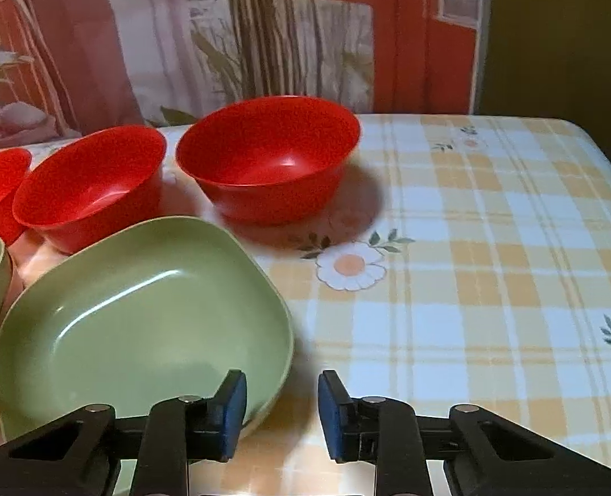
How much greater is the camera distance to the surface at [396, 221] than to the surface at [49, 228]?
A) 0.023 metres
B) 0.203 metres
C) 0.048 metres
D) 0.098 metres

C

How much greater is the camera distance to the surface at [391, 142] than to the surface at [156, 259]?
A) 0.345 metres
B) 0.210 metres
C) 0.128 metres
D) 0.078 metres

C

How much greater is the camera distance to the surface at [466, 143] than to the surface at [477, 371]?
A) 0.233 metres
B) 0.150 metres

B

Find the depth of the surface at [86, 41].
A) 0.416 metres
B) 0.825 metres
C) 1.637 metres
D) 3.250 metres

A

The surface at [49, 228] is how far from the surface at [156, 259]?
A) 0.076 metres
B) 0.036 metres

A

